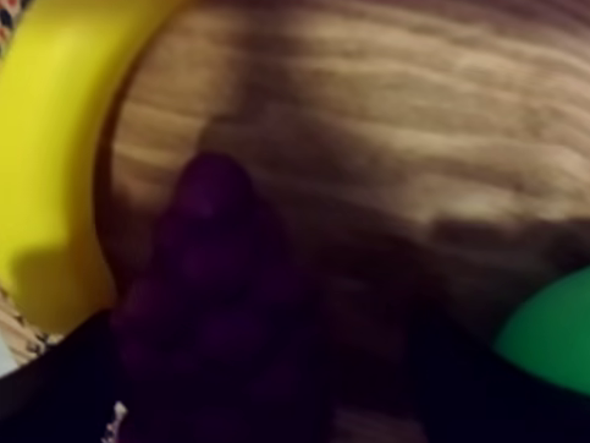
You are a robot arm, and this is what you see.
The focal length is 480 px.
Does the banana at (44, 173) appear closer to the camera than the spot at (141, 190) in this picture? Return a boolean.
true
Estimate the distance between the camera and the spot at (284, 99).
roughly 11 cm
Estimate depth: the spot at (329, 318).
roughly 13 cm
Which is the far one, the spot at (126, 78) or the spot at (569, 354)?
the spot at (126, 78)
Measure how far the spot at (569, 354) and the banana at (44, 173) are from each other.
roughly 13 cm
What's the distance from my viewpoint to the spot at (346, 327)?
roughly 14 cm
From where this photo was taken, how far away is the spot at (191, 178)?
roughly 11 cm
